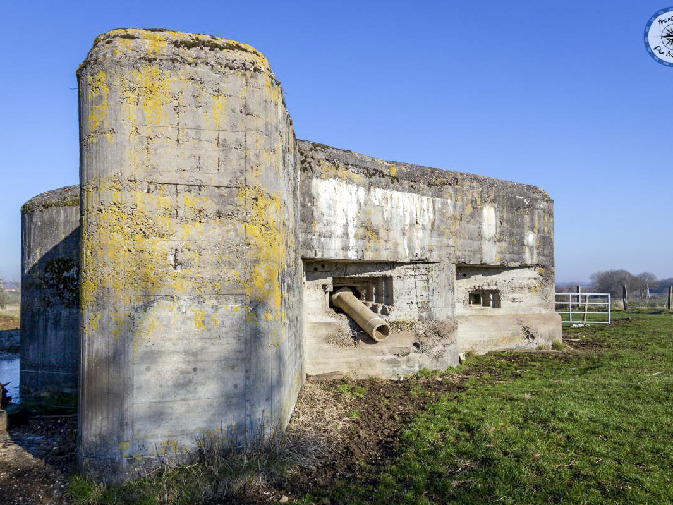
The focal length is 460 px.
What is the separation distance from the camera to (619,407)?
20.3ft

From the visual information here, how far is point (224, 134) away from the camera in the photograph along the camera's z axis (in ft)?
14.4

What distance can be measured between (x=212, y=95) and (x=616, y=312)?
24.6 m

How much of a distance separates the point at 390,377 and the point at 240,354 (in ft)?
15.1

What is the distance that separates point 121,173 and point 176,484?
274 cm

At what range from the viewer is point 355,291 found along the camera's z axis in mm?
9434

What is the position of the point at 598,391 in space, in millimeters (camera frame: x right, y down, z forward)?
(3963, 2101, 7026)

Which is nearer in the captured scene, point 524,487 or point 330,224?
point 524,487

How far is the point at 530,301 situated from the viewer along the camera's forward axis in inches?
463

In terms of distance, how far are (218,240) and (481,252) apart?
7586mm

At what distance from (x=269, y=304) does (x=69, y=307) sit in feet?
13.6

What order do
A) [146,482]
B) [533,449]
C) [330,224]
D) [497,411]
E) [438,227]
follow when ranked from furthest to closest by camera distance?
1. [438,227]
2. [330,224]
3. [497,411]
4. [533,449]
5. [146,482]

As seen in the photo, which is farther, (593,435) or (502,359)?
(502,359)

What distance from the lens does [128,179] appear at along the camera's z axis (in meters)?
4.18

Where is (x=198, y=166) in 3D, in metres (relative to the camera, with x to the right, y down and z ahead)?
(-1.30, -0.81, 4.31)

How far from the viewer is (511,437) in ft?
16.8

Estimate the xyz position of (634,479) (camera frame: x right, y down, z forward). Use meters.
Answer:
(2.62, 2.00, 4.10)

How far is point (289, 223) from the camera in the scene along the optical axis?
227 inches

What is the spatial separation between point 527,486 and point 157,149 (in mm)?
4443

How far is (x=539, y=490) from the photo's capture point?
3950 millimetres

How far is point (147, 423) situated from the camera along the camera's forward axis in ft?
13.2

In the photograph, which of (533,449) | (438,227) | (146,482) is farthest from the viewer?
(438,227)

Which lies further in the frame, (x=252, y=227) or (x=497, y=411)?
(x=497, y=411)
